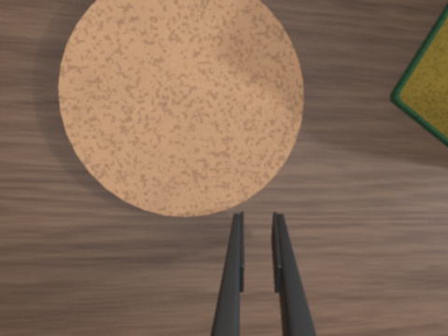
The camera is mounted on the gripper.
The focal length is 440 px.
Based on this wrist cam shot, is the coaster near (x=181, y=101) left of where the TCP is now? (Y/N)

Y

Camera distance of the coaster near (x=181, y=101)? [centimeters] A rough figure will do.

15 cm

